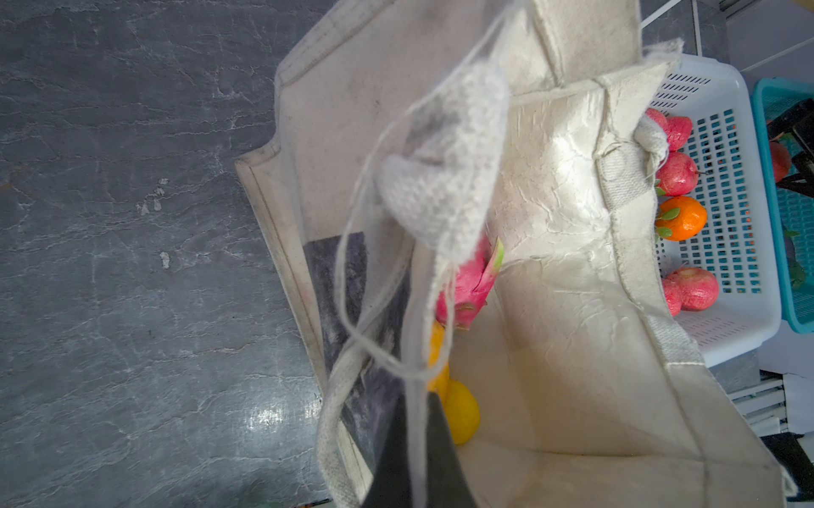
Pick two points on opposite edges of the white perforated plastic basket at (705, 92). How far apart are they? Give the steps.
Real size ≈ 35.7 cm
Edges: (689, 55), (730, 358)
Apparent size = sqrt((730 - 689)^2 + (358 - 55)^2) = 306 px
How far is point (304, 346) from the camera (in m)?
0.295
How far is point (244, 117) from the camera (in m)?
0.290
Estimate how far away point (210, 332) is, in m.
0.270
